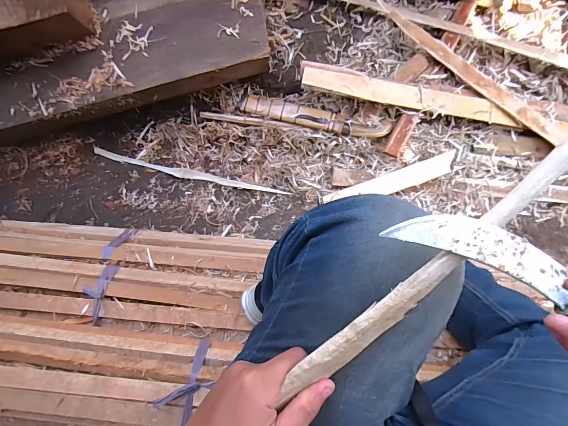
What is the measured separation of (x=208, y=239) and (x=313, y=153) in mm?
433

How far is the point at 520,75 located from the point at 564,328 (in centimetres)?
102.0

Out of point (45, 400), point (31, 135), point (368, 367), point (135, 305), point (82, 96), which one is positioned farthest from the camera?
point (31, 135)

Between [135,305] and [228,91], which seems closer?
[135,305]

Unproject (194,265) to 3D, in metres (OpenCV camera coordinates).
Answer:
(-0.206, 0.119, 0.744)

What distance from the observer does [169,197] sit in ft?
3.313

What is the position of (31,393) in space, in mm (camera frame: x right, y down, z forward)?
(-414, 295, 512)

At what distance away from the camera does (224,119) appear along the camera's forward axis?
1.042m

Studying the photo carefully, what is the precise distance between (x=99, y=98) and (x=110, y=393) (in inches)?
29.85

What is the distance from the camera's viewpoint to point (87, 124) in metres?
1.043

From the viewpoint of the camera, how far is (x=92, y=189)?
988mm

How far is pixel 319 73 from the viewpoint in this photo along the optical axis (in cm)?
87.3

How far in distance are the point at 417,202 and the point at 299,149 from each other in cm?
39.4

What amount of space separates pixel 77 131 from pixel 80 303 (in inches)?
25.45

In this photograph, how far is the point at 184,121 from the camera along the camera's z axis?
1.076 m

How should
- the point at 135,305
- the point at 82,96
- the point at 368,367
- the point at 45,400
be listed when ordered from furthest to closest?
the point at 82,96 → the point at 135,305 → the point at 45,400 → the point at 368,367

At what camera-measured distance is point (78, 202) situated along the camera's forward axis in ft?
3.207

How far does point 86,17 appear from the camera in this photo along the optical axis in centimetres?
83.2

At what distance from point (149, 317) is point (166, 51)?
27.55 inches

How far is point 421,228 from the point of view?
209 mm

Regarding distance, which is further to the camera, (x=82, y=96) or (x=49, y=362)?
(x=82, y=96)

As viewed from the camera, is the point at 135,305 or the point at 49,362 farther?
the point at 135,305

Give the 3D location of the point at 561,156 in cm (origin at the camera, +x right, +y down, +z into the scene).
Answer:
(15.6, -3.2, 19.9)
